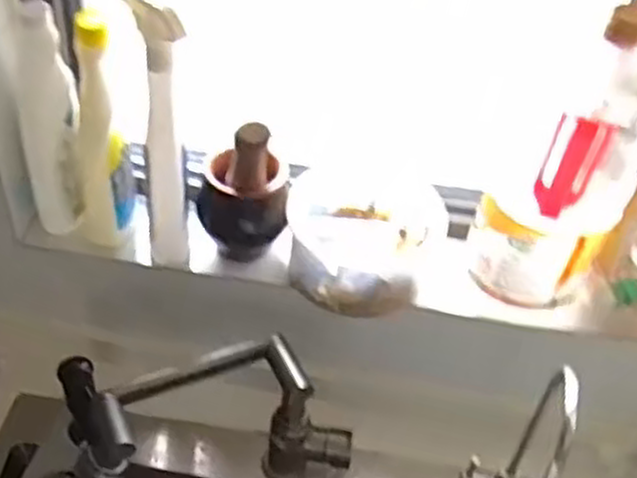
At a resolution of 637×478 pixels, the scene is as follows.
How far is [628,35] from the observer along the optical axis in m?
0.658

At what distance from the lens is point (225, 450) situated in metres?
1.105

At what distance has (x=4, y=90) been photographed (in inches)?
28.16

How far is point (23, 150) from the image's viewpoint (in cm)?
75.5

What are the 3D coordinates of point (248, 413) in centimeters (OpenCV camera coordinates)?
(-8.5, 21.1, 93.0)

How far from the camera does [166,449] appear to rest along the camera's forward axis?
3.615 feet

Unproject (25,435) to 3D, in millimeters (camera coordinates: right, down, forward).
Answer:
(-327, 218, 825)

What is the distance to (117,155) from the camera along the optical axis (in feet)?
2.523

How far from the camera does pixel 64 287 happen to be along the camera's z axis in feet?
2.850

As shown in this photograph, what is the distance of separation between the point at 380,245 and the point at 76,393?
0.348m

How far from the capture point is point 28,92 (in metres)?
0.728

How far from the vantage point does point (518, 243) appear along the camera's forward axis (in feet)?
2.425

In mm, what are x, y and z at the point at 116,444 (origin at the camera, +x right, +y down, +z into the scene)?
(-183, 185, 678)
